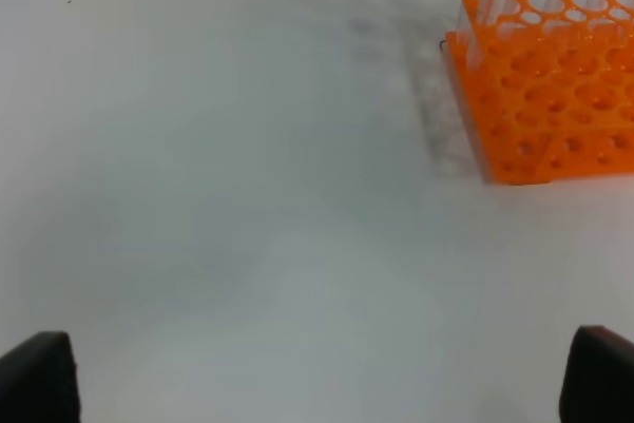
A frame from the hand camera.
Query: How far laterally do the gripper fingers have to travel to be aligned with the rack at (553, 98) (centimetres)? Return JSON. Count right as positive.
Result: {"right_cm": 14.5}
Query: How far forward must the end effector still travel before its fingertips draw even with the rack at (553, 98) (centimetres)? Return JSON.
Result: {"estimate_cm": 27.9}
